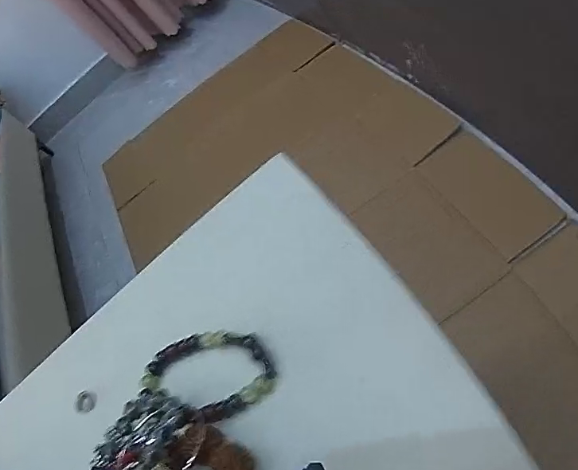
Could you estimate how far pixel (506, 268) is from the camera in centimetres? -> 65.9
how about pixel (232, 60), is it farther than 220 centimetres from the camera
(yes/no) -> no
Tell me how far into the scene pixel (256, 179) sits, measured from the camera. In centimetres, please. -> 29.0
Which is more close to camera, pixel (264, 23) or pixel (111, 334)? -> pixel (111, 334)
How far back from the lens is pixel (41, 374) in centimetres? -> 29.4
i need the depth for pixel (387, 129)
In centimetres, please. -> 91.0
